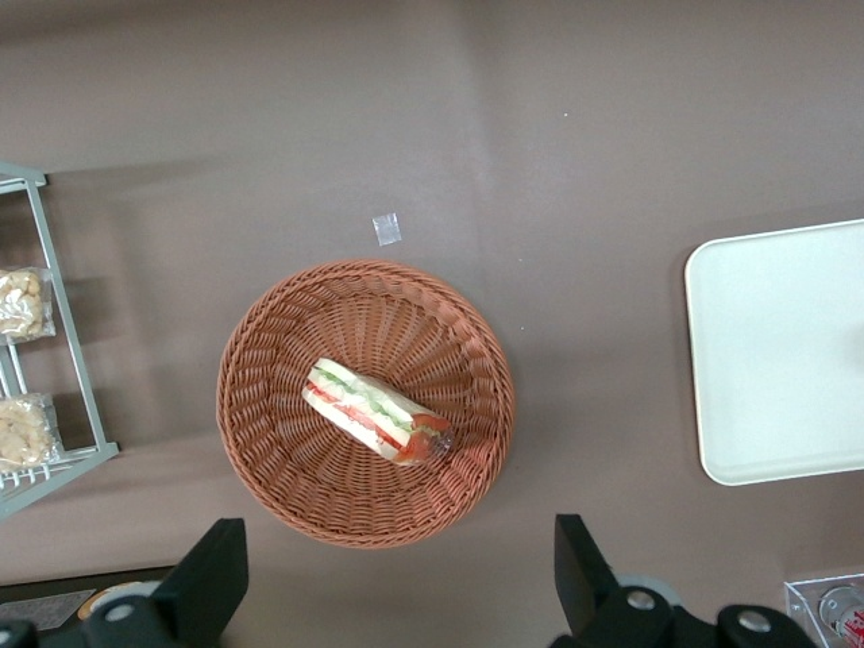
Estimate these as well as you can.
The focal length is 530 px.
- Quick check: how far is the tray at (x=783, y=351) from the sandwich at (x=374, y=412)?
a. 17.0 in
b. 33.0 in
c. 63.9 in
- a
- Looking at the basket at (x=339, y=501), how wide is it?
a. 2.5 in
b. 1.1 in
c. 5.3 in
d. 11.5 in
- d
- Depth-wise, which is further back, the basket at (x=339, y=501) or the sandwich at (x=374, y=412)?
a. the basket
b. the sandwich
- a
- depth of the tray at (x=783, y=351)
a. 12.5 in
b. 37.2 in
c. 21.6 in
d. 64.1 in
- c
